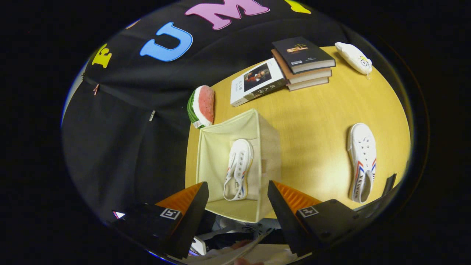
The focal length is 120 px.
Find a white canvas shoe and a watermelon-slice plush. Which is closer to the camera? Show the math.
White canvas shoe: pixel (241, 155), depth ≈ 40.8 cm
Watermelon-slice plush: pixel (200, 108), depth ≈ 56.3 cm
Depths: 40.8 < 56.3
Closer to the camera: white canvas shoe
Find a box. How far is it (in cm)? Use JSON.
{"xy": [247, 126], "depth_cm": 32.9}
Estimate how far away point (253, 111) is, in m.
0.256
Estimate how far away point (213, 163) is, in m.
0.372
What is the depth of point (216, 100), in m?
0.670
